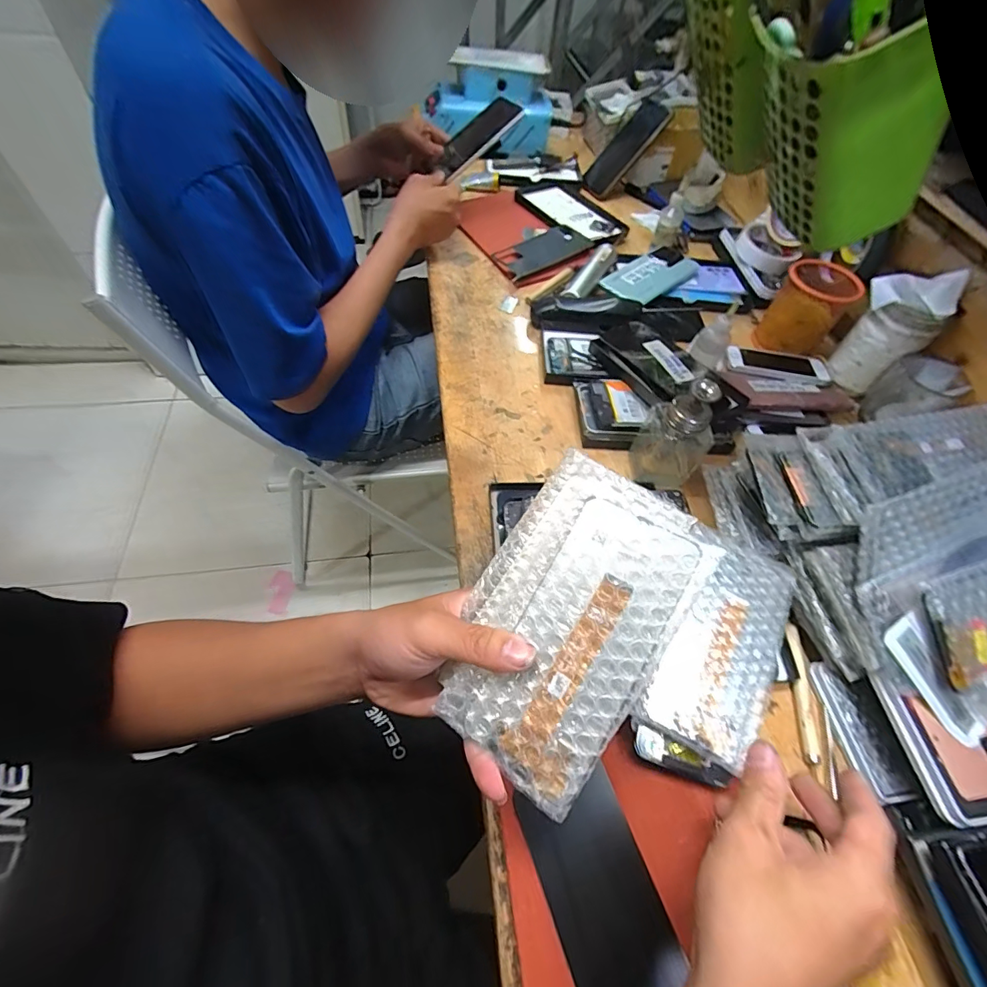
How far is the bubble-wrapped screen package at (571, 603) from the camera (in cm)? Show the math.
Edge pixels: (669, 502), (505, 777)
Real size ≈ 18.7 cm
Size in pixels = √((669 - 505)² + (777 - 502)²) = 320 px
Focal length ≈ 460 px
Distance = focal length × real size / size in pixels = 460 × 18.7 / 320 = 26.9 cm
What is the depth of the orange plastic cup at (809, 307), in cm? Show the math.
Edge pixels: (836, 263), (784, 353)
Real size ≈ 14.0 cm
Size in pixels = √((836 - 784)² + (353 - 263)²) = 104 px
Distance = focal length × real size / size in pixels = 460 × 14.0 / 104 = 61.9 cm
